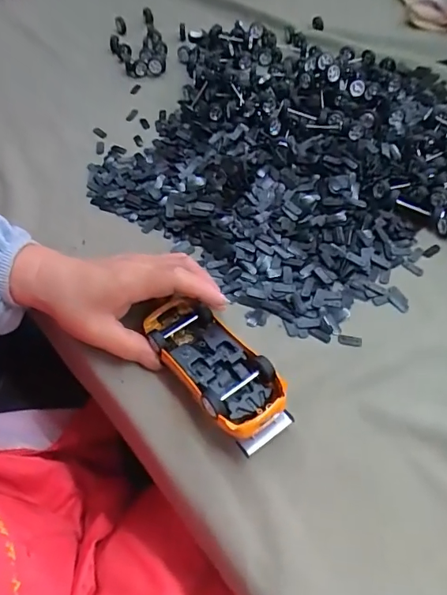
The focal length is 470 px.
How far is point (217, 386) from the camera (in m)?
0.335
